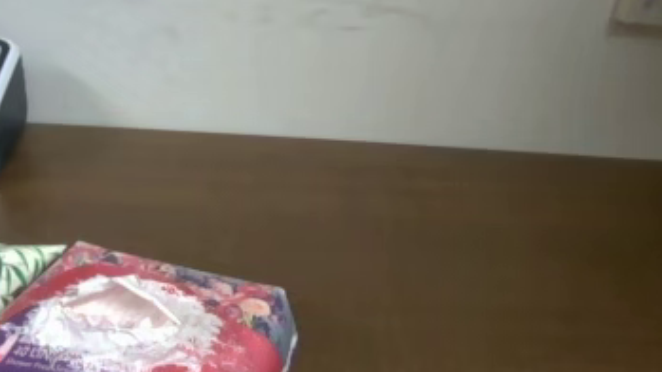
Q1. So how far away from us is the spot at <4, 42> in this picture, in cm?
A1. 52.4

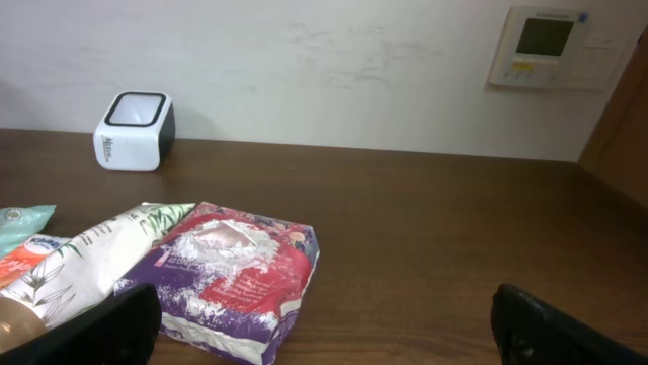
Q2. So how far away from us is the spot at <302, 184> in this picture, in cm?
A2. 50.2

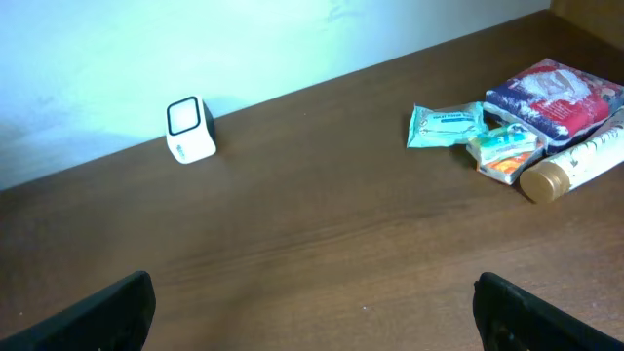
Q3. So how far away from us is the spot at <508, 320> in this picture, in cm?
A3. 7.8

